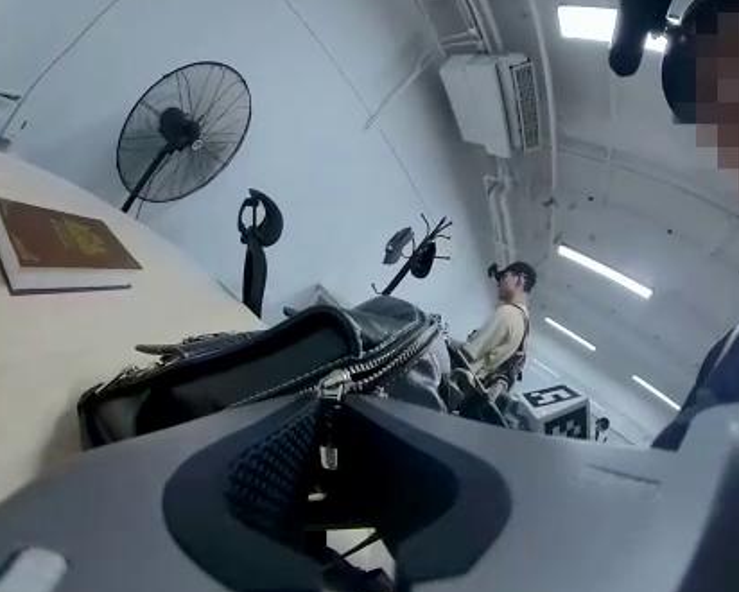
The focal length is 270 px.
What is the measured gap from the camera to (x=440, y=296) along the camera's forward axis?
13.589 feet

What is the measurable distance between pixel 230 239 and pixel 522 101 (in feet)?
8.185

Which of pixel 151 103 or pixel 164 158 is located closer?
pixel 151 103

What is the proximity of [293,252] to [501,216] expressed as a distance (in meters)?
2.582

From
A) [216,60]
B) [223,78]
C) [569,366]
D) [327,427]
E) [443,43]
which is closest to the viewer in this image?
[327,427]

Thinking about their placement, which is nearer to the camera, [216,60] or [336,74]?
[216,60]

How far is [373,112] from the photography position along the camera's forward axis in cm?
187.4

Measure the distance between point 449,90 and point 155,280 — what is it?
262.6 centimetres

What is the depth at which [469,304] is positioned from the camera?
500.8 cm

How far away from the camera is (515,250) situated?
3.828m

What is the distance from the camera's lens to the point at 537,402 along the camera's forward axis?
26.9 centimetres

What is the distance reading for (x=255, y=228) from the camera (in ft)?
2.699

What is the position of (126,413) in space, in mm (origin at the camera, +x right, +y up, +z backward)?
(-174, -95, -147)

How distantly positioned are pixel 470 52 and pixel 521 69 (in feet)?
1.806

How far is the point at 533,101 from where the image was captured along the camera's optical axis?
1.704 m

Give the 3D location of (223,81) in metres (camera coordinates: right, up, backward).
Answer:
(-0.662, 1.005, -0.909)

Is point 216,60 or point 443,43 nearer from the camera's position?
point 216,60

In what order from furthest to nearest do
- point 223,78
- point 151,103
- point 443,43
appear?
point 443,43
point 223,78
point 151,103

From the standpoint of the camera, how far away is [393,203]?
2.543 meters

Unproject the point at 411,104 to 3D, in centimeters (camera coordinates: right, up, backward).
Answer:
(42.2, 166.2, -204.5)

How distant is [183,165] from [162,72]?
23.68 inches

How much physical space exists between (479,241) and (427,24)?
3.010 metres

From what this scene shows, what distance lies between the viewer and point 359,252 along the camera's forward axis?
260.7 centimetres
